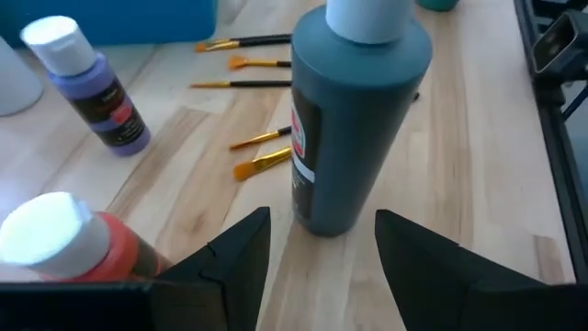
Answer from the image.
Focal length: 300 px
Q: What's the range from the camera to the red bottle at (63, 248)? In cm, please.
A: 10.0
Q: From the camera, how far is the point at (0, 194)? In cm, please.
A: 21.5
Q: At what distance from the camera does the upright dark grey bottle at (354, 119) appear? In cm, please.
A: 10.4
